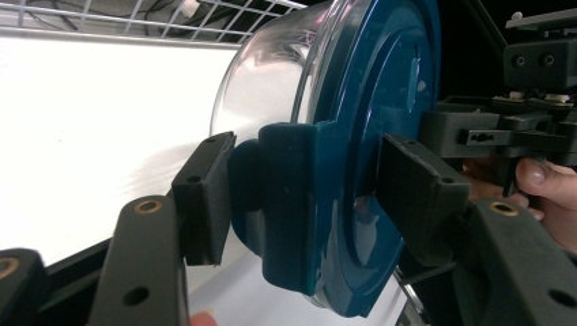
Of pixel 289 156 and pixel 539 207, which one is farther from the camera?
pixel 539 207

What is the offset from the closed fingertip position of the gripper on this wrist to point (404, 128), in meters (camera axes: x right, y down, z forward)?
(0.047, -0.023, 0.032)

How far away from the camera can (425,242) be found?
0.080 m

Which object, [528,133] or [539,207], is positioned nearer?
[528,133]

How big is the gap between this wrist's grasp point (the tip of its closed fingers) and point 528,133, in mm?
118

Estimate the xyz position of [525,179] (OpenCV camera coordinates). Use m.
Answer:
(0.149, 0.011, 0.182)

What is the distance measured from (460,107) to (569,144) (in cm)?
7.2

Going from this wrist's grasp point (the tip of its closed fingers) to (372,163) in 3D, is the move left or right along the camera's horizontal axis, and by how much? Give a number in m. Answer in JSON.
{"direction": "right", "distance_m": 0.021}

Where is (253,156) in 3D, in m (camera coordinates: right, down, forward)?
(-0.011, -0.002, 0.095)

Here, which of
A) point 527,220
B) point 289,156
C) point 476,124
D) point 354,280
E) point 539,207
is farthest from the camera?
point 539,207

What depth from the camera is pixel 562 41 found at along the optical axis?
0.177m

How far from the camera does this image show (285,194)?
0.089 meters

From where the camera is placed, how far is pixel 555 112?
0.176m

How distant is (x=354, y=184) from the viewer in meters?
0.100

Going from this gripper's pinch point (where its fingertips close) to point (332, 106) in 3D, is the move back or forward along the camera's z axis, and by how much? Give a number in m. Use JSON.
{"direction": "back", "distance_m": 0.024}

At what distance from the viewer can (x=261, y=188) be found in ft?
0.307

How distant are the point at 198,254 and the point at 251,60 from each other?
0.093 m

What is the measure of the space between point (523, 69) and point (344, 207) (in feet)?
0.630

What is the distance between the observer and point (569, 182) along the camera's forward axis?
0.181 metres

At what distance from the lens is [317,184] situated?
85mm

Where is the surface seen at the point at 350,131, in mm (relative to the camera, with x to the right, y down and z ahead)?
(21, -10, 96)

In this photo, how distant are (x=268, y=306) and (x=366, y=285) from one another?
0.292 meters

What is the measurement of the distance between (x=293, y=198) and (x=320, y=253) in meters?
0.020

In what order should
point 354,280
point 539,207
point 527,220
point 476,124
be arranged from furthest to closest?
point 539,207 > point 476,124 > point 354,280 > point 527,220

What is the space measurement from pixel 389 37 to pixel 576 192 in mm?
176

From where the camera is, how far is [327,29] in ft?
0.316

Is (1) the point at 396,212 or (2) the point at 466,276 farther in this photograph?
(1) the point at 396,212
